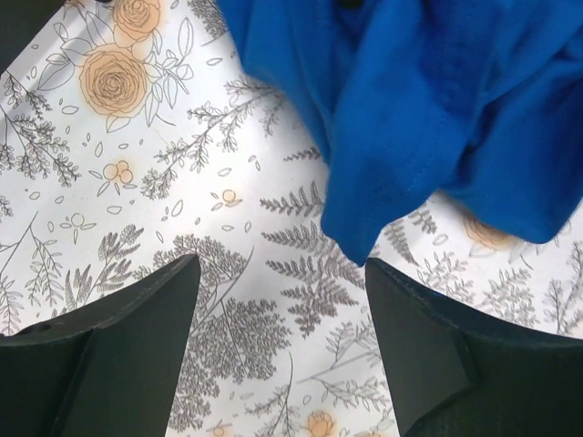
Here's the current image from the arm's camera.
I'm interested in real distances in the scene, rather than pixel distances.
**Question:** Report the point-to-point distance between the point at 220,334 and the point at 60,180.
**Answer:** About 5.3 in

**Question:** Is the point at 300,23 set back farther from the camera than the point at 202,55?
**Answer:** No

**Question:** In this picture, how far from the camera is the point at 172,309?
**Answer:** About 4.6 in

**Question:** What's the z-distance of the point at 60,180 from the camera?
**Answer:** About 8.4 in

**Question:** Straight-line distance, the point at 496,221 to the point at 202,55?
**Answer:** About 7.4 in

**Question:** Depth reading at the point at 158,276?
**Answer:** About 4.6 in

